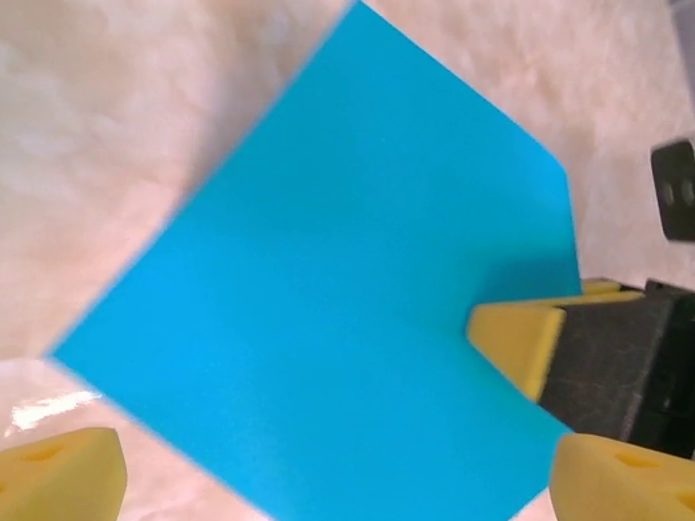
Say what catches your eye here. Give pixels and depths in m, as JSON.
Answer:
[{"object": "paper", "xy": [318, 303], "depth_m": 0.193}]

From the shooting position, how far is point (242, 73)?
0.254 metres

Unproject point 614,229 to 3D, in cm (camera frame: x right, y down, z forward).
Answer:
(23.3, -2.7, 46.3)

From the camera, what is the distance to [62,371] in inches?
7.24

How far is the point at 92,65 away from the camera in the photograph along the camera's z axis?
210 millimetres

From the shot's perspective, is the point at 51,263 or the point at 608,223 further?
the point at 608,223

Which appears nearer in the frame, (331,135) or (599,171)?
(331,135)

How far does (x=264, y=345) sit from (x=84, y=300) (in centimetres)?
7.0

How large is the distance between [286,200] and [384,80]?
2.37 inches

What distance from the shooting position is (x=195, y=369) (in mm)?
183

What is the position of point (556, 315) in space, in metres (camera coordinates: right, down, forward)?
(0.069, 0.018, 0.174)

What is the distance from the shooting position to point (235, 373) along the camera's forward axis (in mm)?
187

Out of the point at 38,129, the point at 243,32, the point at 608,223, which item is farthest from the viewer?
the point at 608,223

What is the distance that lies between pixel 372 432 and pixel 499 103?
0.279 meters

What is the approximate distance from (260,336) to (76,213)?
85 mm

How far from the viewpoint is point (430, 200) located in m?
0.202

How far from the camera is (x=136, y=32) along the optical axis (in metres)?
0.224

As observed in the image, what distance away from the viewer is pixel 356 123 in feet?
0.643
